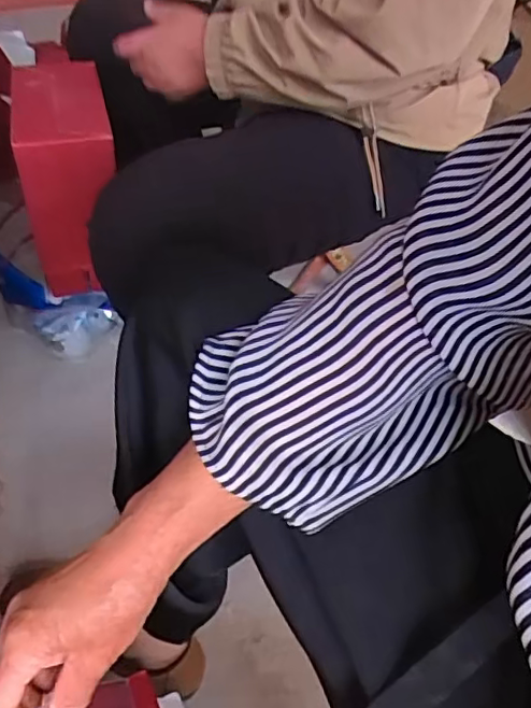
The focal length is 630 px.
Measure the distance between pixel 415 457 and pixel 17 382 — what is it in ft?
2.760

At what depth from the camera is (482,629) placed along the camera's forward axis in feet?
1.075

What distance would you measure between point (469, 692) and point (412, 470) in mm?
118

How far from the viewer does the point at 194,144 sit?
65.4 cm

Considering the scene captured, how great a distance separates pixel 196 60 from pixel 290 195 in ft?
0.631

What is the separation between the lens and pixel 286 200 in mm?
720

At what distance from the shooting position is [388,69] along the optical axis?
24.12 inches

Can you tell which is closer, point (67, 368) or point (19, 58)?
point (67, 368)

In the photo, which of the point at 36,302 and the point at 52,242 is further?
the point at 36,302

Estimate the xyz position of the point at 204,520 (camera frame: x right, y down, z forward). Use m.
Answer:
(-0.035, 0.094, 0.359)

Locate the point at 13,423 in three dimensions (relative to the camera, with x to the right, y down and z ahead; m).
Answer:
(-0.383, 0.105, 0.959)

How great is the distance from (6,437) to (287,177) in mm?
567

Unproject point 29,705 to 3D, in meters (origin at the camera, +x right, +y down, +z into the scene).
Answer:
(-0.145, 0.215, 0.388)

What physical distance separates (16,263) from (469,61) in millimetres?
701

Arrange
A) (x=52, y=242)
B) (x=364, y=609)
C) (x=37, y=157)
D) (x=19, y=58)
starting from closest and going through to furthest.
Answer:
(x=364, y=609) < (x=37, y=157) < (x=52, y=242) < (x=19, y=58)

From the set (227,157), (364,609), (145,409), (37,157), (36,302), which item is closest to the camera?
(364,609)

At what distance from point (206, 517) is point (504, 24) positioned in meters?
0.648

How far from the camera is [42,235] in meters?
0.861

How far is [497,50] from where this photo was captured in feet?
2.384

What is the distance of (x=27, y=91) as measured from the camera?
83.9cm

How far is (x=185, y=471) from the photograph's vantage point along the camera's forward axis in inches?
13.97

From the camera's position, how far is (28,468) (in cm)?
91.4

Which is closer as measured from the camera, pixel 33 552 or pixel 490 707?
pixel 490 707
